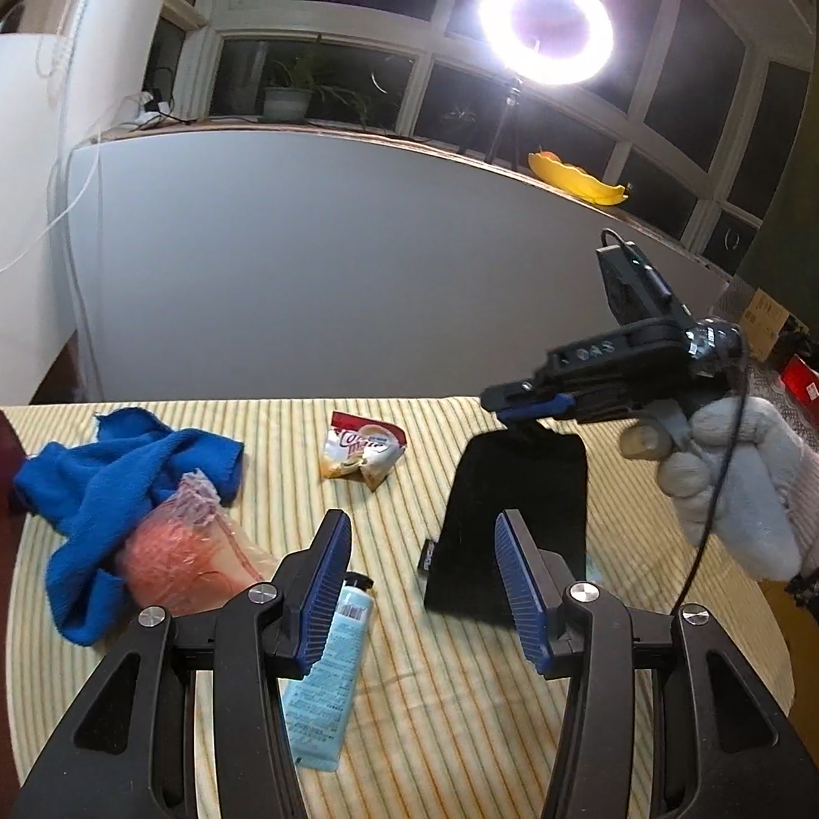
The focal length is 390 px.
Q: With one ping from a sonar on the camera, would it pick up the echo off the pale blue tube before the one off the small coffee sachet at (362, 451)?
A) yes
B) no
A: A
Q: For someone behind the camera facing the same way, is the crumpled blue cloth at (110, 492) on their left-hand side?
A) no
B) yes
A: B
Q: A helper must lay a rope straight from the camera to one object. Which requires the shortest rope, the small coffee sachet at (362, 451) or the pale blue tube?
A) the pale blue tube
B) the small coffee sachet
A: A
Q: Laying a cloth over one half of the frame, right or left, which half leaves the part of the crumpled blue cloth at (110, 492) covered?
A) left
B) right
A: A
